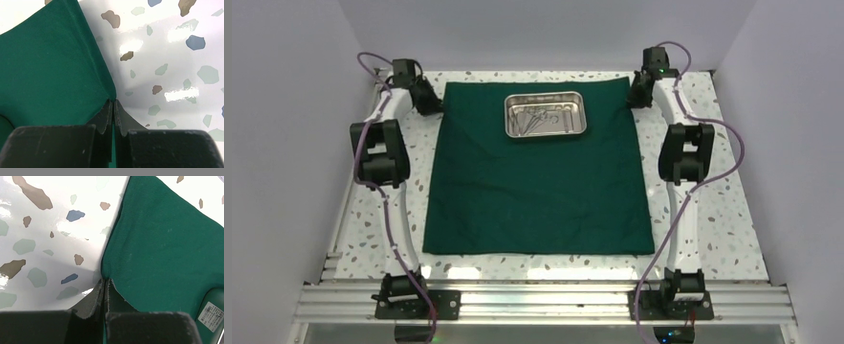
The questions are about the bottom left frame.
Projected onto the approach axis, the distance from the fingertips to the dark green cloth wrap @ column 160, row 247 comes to 4.3 cm.
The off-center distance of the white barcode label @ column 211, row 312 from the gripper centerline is 17.3 cm right.
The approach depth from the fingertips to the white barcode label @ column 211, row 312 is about 0.8 cm.
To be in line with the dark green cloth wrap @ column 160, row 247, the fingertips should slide 6.4 cm right.
